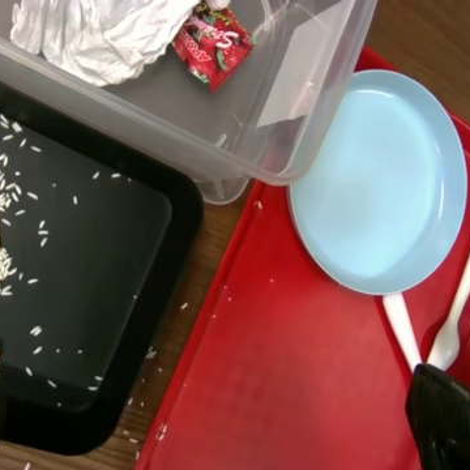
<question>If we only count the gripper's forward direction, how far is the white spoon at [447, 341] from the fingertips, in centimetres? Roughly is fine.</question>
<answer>24 centimetres</answer>
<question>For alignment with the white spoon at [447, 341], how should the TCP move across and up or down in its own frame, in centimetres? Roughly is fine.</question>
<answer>23 centimetres right and 19 centimetres down</answer>
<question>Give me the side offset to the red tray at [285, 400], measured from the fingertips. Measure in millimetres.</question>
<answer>65 millimetres right</answer>
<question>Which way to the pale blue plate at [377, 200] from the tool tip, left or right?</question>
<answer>Right</answer>
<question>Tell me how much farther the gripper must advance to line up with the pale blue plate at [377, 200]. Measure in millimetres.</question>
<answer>275 millimetres</answer>
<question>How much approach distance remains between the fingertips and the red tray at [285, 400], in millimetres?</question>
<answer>182 millimetres</answer>
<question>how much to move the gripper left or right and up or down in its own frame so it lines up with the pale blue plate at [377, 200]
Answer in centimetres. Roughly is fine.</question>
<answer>15 centimetres right and 6 centimetres down</answer>
